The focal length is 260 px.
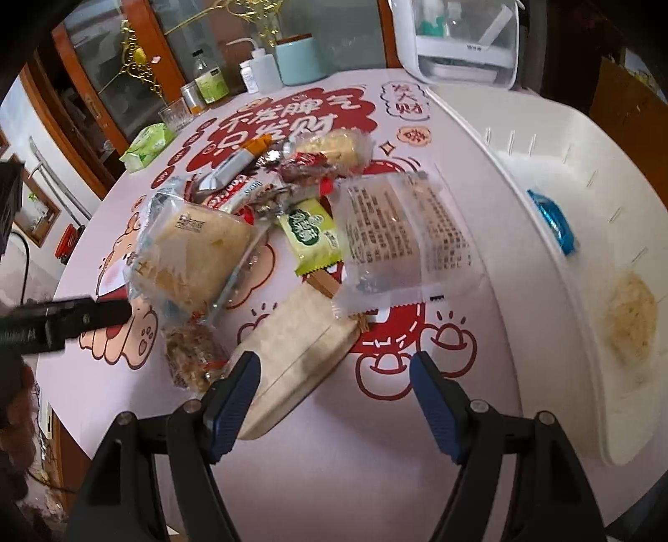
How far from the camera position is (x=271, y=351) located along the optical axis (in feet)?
0.52

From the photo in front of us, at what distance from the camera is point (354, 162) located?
0.24m

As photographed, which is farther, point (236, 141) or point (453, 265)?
point (236, 141)

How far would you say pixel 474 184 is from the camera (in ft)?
0.50

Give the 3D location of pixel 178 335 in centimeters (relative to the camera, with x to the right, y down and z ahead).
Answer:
(-10.9, 3.4, 15.2)

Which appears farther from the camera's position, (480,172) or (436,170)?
(436,170)

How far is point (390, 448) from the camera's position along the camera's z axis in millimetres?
131

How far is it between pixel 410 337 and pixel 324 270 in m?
0.08

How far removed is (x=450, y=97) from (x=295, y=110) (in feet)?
0.97

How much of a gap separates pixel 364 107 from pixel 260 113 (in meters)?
0.21

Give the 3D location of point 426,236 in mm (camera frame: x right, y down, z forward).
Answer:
(57, -31, 149)

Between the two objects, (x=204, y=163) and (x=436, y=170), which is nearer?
(x=436, y=170)

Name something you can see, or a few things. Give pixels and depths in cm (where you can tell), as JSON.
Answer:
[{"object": "green bar", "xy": [313, 233], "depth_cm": 19.8}, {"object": "large bread packet", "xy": [196, 254], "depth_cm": 19.7}, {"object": "white bin", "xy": [555, 175]}, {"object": "pale round cake", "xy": [630, 316]}, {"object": "beige pouch", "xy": [292, 346], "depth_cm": 15.9}, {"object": "blue packet", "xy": [553, 220]}]

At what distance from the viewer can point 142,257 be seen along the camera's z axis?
0.654 ft

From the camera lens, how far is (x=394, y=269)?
0.489 feet

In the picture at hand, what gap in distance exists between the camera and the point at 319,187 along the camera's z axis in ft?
0.61

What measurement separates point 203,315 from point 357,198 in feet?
0.48

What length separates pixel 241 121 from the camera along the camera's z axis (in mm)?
406
